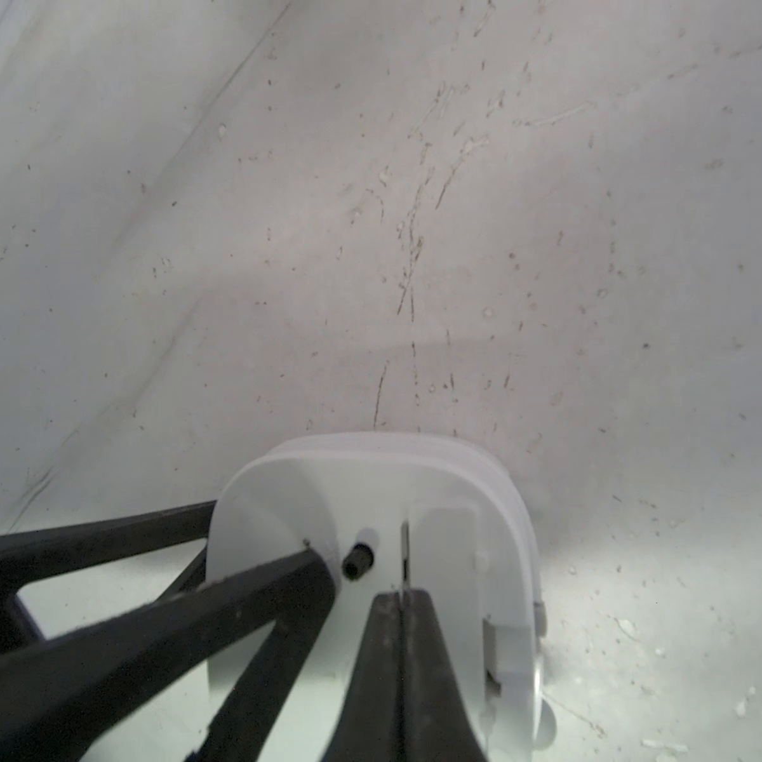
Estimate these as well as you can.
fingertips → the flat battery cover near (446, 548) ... 18mm
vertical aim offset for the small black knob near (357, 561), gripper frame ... 4mm up
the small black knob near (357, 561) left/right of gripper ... Left
